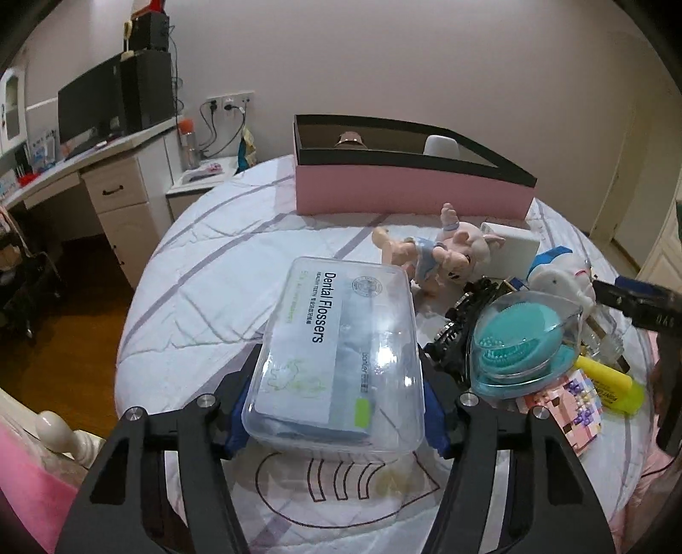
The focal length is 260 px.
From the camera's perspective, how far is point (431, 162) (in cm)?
20.7

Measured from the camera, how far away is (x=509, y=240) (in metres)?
0.16

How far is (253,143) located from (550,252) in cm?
134.9

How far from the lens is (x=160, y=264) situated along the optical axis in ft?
0.54

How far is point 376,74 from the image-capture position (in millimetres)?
1004

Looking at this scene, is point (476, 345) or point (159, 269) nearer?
point (476, 345)

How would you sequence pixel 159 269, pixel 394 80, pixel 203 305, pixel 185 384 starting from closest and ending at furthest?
pixel 185 384 → pixel 203 305 → pixel 159 269 → pixel 394 80

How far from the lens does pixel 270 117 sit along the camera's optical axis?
1.10m

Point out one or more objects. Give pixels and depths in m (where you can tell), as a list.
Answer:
- desk (85, 170)
- clear case (524, 341)
- yellow marker (609, 383)
- black comb (464, 323): 0.131 m
- pig doll (443, 252): 0.136 m

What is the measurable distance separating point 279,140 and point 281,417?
138.1cm

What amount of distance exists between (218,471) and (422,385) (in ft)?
0.23

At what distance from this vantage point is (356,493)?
0.07 m

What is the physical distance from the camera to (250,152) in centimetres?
107.7

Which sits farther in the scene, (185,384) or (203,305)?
(203,305)

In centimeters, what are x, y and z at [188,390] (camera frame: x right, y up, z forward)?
(-6.7, -5.1, 10.0)

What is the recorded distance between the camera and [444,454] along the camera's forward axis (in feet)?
0.20

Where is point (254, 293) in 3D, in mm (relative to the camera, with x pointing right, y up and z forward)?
(-47, -8, 148)

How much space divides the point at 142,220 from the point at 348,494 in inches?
43.48
